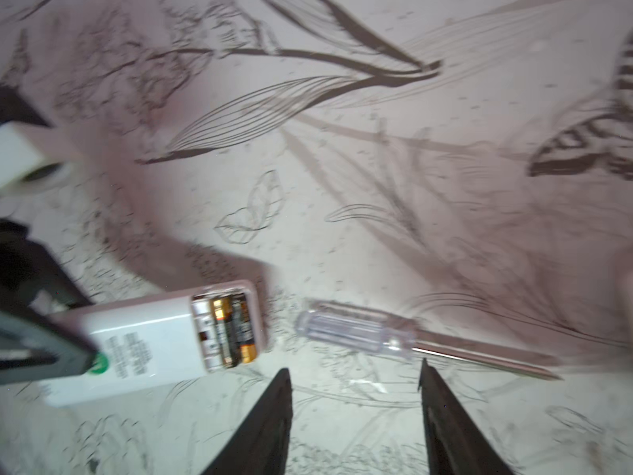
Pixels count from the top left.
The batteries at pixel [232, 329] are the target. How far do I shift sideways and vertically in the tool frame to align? It's 7.9 cm left and 4.6 cm down.
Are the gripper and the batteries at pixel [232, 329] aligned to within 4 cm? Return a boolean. False
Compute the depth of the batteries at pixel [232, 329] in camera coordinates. It's 17.7 cm away.
